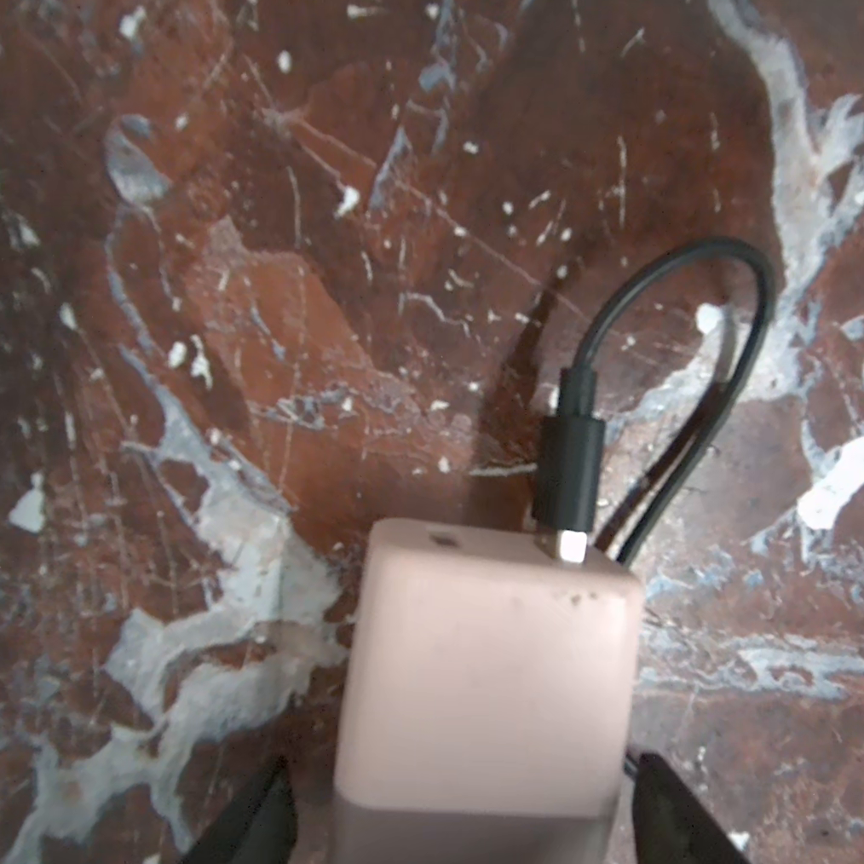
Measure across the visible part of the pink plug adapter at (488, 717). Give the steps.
Actual span ≈ 4.1 cm
Opposite edges: (344, 700), (626, 734)
Span in pixels = √((626 - 344)² + (734 - 700)²) = 284 px
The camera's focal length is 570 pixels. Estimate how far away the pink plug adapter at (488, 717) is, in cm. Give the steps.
Depth = focal length × actual span / span in pixels = 570 × 4.1 / 284 = 8.2 cm
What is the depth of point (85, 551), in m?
0.092
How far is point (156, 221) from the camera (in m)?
0.088
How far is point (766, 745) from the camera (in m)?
0.116
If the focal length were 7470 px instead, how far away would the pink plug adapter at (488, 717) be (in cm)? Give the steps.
Depth = focal length × actual span / span in pixels = 7470 × 4.1 / 284 = 107.8 cm
